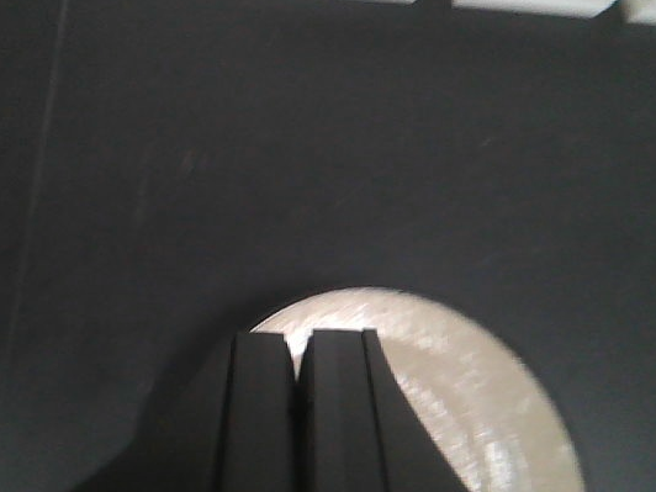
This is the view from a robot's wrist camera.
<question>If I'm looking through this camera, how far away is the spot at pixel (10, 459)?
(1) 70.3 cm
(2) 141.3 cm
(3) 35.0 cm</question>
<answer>3</answer>
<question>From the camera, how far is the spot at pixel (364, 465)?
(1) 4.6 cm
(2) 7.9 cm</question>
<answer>2</answer>
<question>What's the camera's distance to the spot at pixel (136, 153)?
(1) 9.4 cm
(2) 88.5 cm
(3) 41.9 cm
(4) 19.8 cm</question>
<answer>3</answer>
